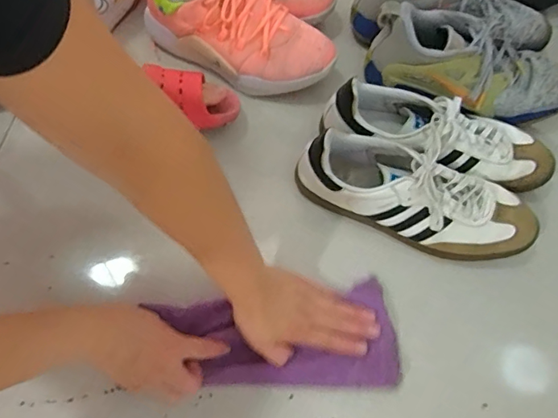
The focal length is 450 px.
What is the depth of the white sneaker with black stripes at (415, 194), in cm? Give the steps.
Edge pixels: (303, 152), (530, 246)
True size ~ 30.9 cm
Size in pixels = sqrt((530 - 303)**2 + (246 - 152)**2) = 246 px
Depth = focal length * true size / size in pixels = 450 * 30.9 / 246 = 56.5 cm
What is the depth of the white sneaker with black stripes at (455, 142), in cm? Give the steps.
Edge pixels: (331, 96), (554, 168)
True size ~ 30.6 cm
Size in pixels = sqrt((554 - 331)**2 + (168 - 96)**2) = 234 px
Depth = focal length * true size / size in pixels = 450 * 30.6 / 234 = 58.8 cm
